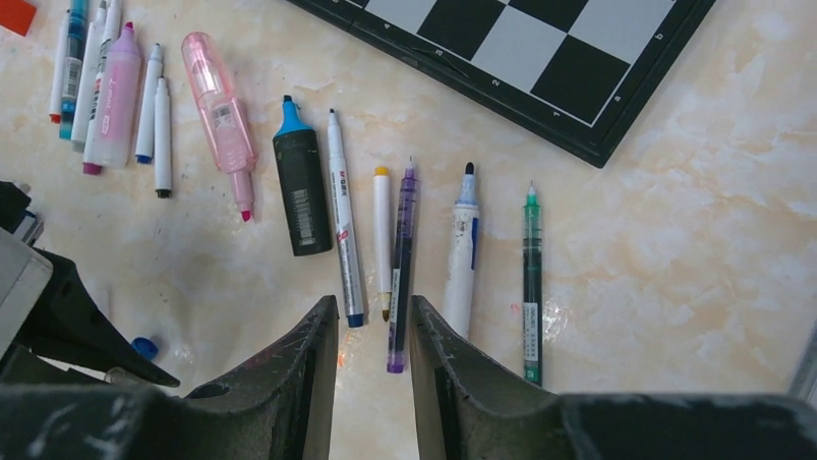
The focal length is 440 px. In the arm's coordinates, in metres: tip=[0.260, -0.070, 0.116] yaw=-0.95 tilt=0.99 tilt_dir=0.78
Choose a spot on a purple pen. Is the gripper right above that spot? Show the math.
Purple pen: pixel (402, 259)
Where the gripper would land: (420, 301)
Offset right in the picture ≈ -0.010 m
Offset up in the picture ≈ 0.024 m
Picture right, in the arm's axes = (cos(yaw), sin(yaw)) = (cos(-0.95), sin(-0.95)) = (0.582, -0.813)
Picture up, in the arm's axes = (-sin(yaw), cos(yaw)) = (0.813, 0.582)
Move = offset right * picture right + offset up * picture up = -0.010 * (0.582, -0.813) + 0.024 * (0.813, 0.582) = (0.014, 0.022) m
Goal = tip + move = (0.260, -0.070) + (0.014, 0.022) = (0.274, -0.048) m
Length of the move = sqrt(0.014^2 + 0.022^2) = 0.026 m
Lined up (within 0.02 m)? 0.026 >= 0.02, so no
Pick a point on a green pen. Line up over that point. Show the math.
Green pen: pixel (530, 210)
Where the gripper would land: (420, 301)
Offset right in the picture ≈ 0.061 m
Offset up in the picture ≈ 0.049 m
Picture right, in the arm's axes = (cos(yaw), sin(yaw)) = (cos(-0.95), sin(-0.95)) = (0.582, -0.813)
Picture up, in the arm's axes = (-sin(yaw), cos(yaw)) = (0.813, 0.582)
Move = offset right * picture right + offset up * picture up = 0.061 * (0.582, -0.813) + 0.049 * (0.813, 0.582) = (0.075, -0.021) m
Goal = tip + move = (0.260, -0.070) + (0.075, -0.021) = (0.335, -0.091) m
Length of the move = sqrt(0.075^2 + (-0.021)^2) = 0.078 m
Lined up to begin with (within 0.02 m)? 0.078 >= 0.02, so no
